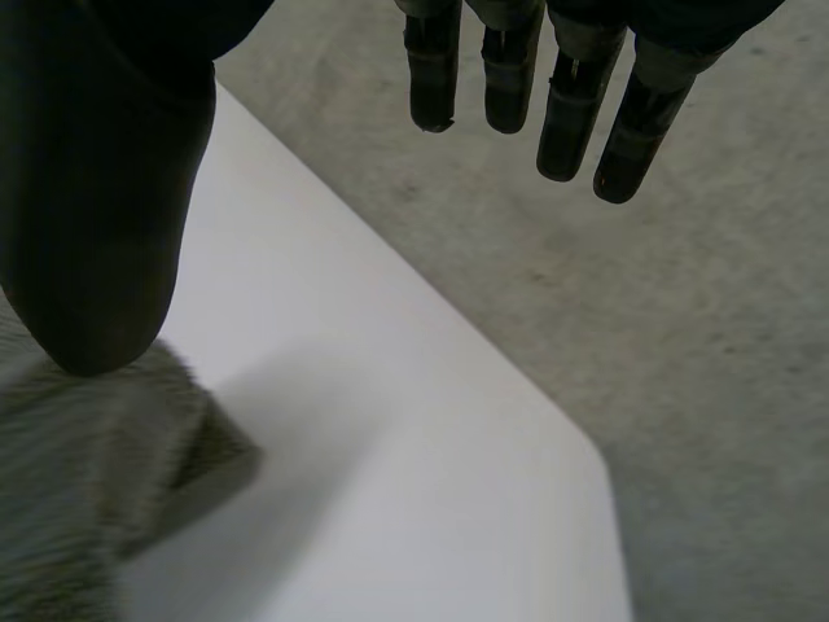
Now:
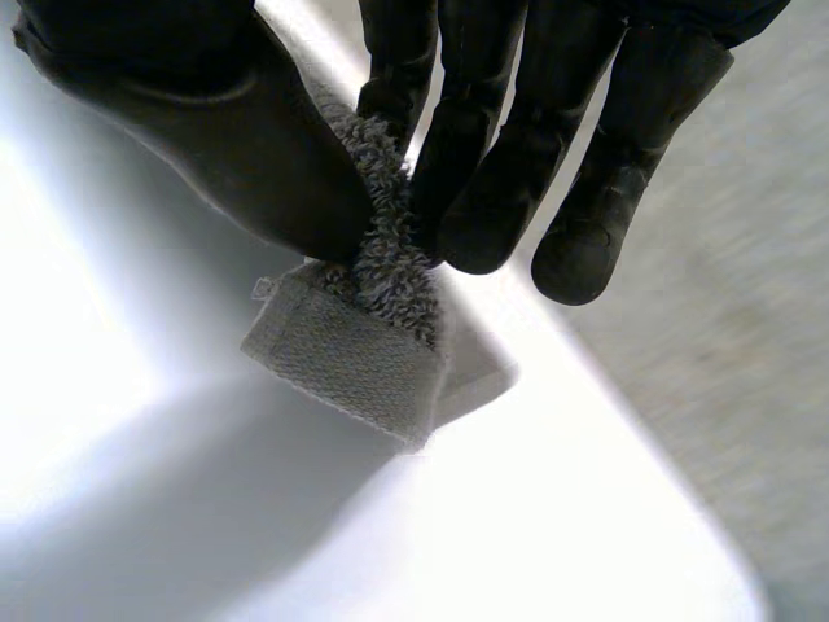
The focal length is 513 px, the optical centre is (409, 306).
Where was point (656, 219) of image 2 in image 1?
[480, 170]
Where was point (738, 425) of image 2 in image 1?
[567, 327]
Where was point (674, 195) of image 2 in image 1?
[491, 148]
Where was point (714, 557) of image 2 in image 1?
[566, 433]
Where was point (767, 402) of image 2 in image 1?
[583, 304]
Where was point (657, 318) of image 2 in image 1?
[494, 252]
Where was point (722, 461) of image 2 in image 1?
[560, 359]
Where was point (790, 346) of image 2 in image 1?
[592, 257]
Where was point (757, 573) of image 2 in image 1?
[597, 440]
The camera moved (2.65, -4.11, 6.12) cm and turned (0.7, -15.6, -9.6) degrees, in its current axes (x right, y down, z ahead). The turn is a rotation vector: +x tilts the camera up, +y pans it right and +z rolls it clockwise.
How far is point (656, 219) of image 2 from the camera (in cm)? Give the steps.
In image 1: (480, 170)
Lens distortion: small
With the camera's turn undone = (480, 170) rotated by (-0.7, 15.6, 9.6) degrees = (655, 193)
Disparity in y = 193 − 219 = -26 px
Pixels from centre = 193 − 306 = -113 px
Depth = (focal length × move down − pixels from centre × move ahead) ÷ disparity = (513 × (-4.11) − (-113) × 6.12) ÷ (-26) = (-2108.43 − (-691.56)) ÷ (-26) = -1416.87 ÷ (-26) = 54.5 cm
